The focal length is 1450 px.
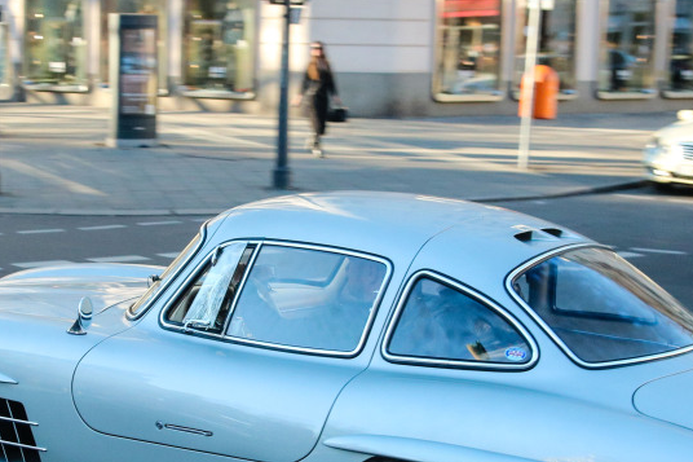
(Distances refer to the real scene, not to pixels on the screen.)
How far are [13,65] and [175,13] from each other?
4.31 meters

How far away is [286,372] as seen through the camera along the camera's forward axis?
4.65m

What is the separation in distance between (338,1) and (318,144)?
6.64 metres

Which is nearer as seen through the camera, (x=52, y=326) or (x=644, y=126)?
(x=52, y=326)

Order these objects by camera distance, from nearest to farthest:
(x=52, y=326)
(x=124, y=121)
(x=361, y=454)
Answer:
(x=361, y=454), (x=52, y=326), (x=124, y=121)

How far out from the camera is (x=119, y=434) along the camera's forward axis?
4.79 m

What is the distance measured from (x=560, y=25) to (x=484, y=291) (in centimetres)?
2700

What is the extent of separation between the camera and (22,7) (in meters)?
31.9

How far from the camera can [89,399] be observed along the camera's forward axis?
4.86 m

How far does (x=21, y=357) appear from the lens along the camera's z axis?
5.05m

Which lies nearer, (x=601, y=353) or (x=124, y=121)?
(x=601, y=353)

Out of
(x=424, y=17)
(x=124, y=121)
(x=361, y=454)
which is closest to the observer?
(x=361, y=454)

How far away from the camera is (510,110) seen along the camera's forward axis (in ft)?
99.8

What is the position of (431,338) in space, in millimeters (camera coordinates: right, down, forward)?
(265, 339, 4603)

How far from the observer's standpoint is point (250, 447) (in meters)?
4.54

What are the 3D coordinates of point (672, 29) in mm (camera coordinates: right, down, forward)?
(7074, -4361, 32715)

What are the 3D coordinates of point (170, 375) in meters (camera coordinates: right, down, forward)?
(-0.58, 0.48, 4.76)

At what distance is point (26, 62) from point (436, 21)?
9433mm

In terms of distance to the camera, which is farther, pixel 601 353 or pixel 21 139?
pixel 21 139

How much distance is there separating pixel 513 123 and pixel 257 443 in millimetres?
24700

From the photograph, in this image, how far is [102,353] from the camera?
16.2ft

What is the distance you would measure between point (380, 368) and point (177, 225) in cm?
1079

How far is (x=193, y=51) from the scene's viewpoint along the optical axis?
3026cm
